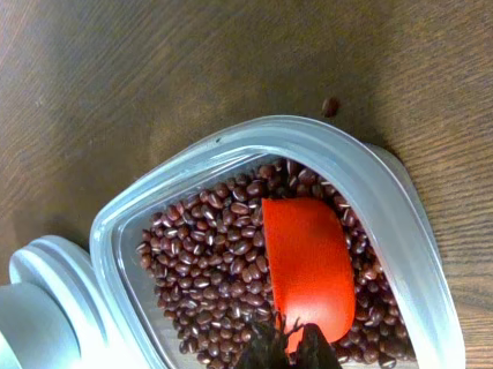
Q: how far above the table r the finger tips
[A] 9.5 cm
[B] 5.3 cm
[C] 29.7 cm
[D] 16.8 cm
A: [A] 9.5 cm
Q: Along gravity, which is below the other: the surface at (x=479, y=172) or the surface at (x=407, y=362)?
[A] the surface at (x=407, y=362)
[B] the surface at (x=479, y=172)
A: [B] the surface at (x=479, y=172)
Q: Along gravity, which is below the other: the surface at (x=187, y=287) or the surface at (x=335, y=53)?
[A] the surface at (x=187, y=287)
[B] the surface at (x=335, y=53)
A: [B] the surface at (x=335, y=53)
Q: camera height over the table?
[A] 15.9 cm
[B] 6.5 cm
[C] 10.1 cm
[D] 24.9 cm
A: [A] 15.9 cm
